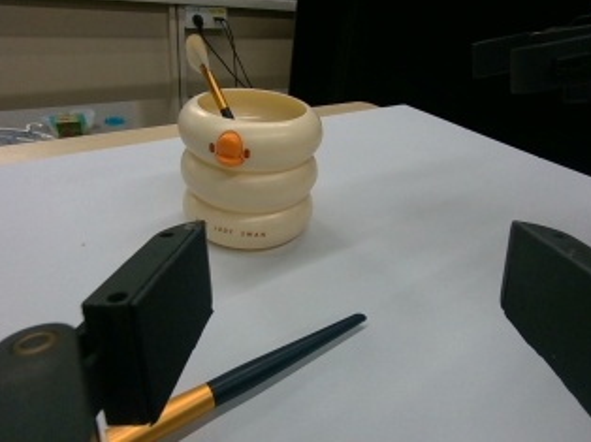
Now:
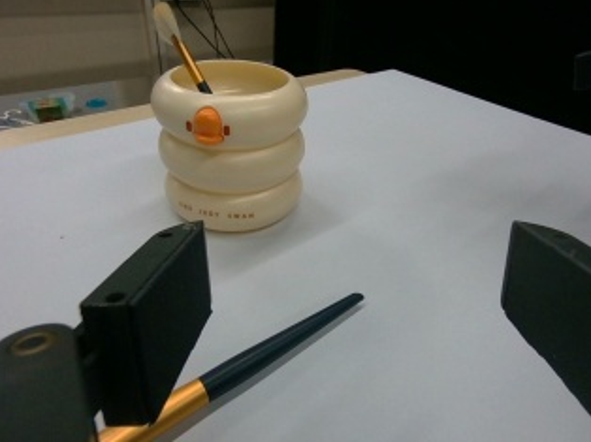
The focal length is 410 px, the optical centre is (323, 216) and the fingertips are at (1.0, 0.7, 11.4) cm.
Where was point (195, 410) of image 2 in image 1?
[200, 414]
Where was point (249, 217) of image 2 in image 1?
[261, 236]
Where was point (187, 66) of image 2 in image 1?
[213, 93]
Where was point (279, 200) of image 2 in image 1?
[290, 221]
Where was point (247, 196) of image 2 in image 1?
[261, 216]
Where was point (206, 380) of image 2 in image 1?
[213, 386]
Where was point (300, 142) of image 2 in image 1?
[313, 168]
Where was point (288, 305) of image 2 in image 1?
[294, 321]
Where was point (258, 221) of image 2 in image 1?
[269, 240]
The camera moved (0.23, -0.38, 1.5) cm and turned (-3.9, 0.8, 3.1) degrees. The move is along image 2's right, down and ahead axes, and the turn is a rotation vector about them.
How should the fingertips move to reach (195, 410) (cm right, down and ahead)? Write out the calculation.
In image 1: (200, 414)
Lens distortion: small
Corrected for the turn = (200, 414) rotated by (3.9, -0.8, -3.1) degrees = (207, 388)
Parallax in y = 388 − 410 = -22 px
Pixels from centre = 388 − 216 = 172 px
Depth = (focal length × move down − pixels from centre × move ahead) / parallax = (410 × (-0.38) − 172 × 1.5) / (-22) = (-155.8 − 258) / (-22) = -413.8 / (-22) = 18.8 cm
Right of the camera = (x − centre x) × depth / focal length = (195 − 323) × 18.8 / 410 = -5.9 cm
Down from the camera = (y − centre y) × depth / focal length = (410 − 216) × 18.8 / 410 = 8.9 cm
Offset = (right, down, depth) − fingertips = (-5.9, 8.9, 18.8) − (1.0, 0.7, 11.4) = (-6.9, 8.2, 7.4) cm
Would closing now pinch that exact spot? no
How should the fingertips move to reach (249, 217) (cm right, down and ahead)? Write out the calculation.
In image 1: (261, 236)
Lens distortion: small
Corrected for the turn = (261, 236) rotated by (3.9, -0.8, -3.1) degrees = (256, 212)
Parallax in x = 256 − 249 = 7 px, too small to triangulate
Estimated depth ≈ 27.9 cm
Right of the camera = (x − centre x) × depth / focal length = (249 − 323) × 27.9 / 410 = -5.0 cm
Down from the camera = (y − centre y) × depth / focal length = (217 − 216) × 27.9 / 410 = 0.1 cm
Offset = (right, down, depth) − fingertips = (-5.0, 0.1, 27.9) − (1.0, 0.7, 11.4) = (-6.0, -0.6, 16.5) cm
Would closing now pinch that exact spot? no
